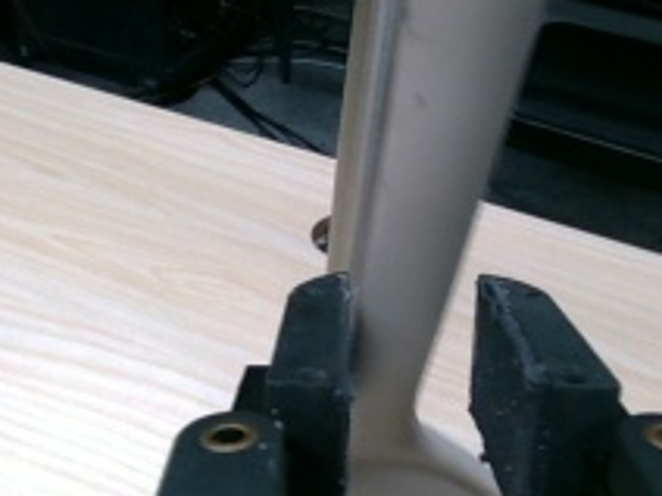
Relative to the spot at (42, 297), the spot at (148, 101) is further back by 133 cm.
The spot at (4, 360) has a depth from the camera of 36 cm.
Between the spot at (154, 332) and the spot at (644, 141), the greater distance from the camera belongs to the spot at (644, 141).
